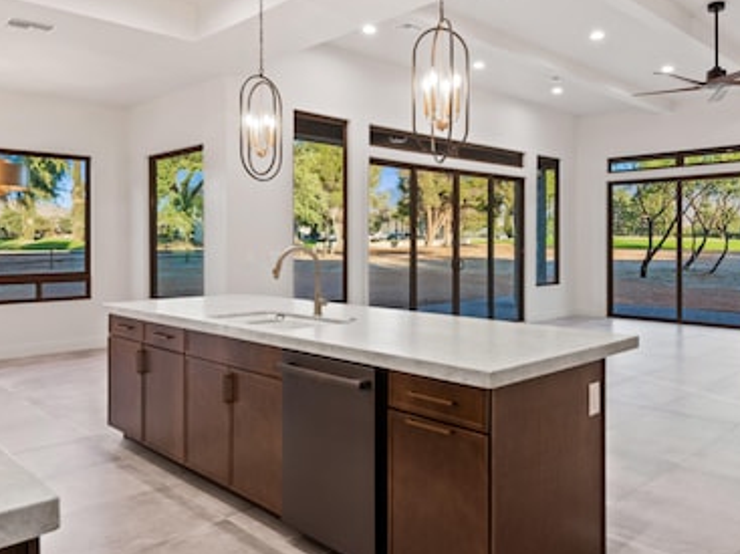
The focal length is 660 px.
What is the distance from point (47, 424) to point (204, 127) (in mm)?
3357

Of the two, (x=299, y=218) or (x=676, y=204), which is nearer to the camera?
(x=299, y=218)

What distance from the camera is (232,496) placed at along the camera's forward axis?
11.2 feet

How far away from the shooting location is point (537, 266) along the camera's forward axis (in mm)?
10395

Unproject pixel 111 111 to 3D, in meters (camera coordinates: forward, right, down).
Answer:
(8.02, -3.13, -2.01)

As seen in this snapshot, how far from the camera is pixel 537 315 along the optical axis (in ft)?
33.6

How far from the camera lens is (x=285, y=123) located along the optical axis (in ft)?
22.3

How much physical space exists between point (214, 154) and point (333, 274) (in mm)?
1799

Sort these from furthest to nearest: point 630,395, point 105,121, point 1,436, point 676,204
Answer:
1. point 676,204
2. point 105,121
3. point 630,395
4. point 1,436

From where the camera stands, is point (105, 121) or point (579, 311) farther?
point (579, 311)

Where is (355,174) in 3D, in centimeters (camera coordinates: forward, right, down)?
(744, -16, -117)

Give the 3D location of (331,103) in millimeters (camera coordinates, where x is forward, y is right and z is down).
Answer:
(7174, -417, -1899)

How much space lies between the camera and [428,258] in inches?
336

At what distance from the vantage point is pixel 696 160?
9.75m

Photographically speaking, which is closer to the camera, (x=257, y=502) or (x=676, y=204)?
(x=257, y=502)

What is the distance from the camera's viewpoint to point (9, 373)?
257 inches

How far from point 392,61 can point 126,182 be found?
3566 mm

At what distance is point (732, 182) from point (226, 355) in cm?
884

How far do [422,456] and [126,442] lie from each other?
2679 millimetres

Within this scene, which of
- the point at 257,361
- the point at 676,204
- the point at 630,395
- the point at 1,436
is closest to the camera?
the point at 257,361

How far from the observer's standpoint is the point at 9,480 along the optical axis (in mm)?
1136

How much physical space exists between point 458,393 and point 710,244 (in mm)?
9088

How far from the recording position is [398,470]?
2402 millimetres
